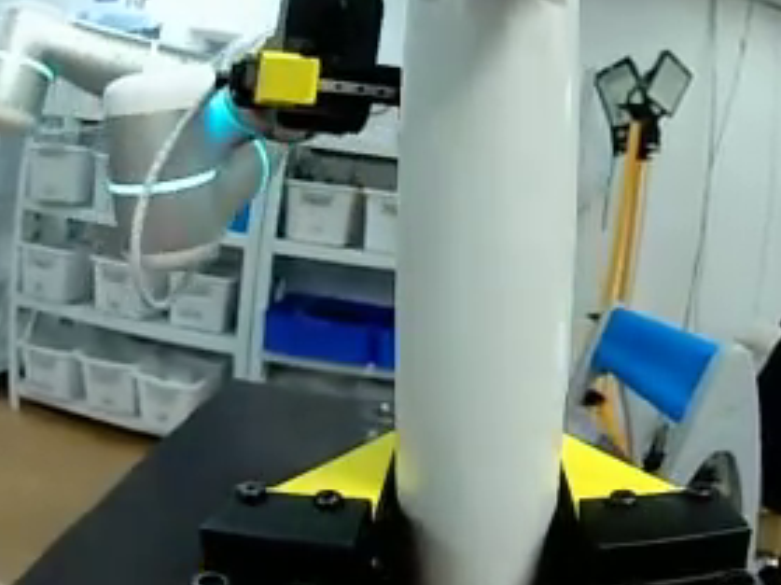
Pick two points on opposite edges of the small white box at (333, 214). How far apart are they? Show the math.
True size ≈ 28.6 cm
Edges: (286, 214), (359, 214)
Apparent size = 359 − 286 = 73 px
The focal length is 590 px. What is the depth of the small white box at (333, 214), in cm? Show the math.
Distance = focal length × true size / apparent size = 590 × 28.6 / 73 = 231.2 cm
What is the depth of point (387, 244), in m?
2.222
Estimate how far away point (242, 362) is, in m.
2.125
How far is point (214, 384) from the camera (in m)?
2.204
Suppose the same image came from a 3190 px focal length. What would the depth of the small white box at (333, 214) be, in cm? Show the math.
Distance = focal length × true size / apparent size = 3190 × 28.6 / 73 = 1249.8 cm
